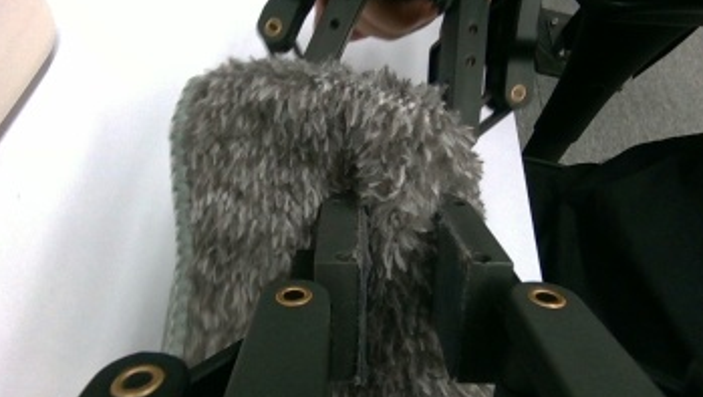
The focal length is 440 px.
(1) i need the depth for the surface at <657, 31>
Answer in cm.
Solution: 40.9
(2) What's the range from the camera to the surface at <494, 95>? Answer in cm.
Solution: 14.9
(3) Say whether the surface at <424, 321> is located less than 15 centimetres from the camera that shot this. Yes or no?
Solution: yes
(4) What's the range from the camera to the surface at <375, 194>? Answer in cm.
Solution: 9.5
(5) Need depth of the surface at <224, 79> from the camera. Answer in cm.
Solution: 10.5
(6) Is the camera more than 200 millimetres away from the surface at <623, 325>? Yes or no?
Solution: yes
